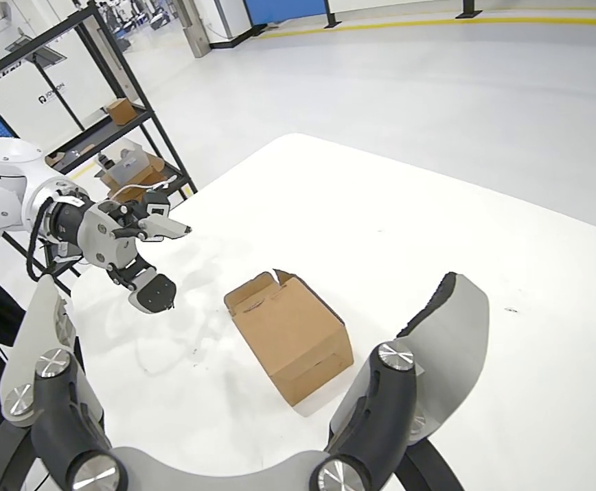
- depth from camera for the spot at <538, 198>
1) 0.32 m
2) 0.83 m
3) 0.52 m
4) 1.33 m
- 4) 1.33 m
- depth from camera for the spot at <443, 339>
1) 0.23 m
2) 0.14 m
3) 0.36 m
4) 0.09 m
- 4) 0.09 m
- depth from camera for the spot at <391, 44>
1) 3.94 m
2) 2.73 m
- 2) 2.73 m
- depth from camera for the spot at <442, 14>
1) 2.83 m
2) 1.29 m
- 1) 2.83 m
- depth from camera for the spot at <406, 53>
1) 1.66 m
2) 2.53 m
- 2) 2.53 m
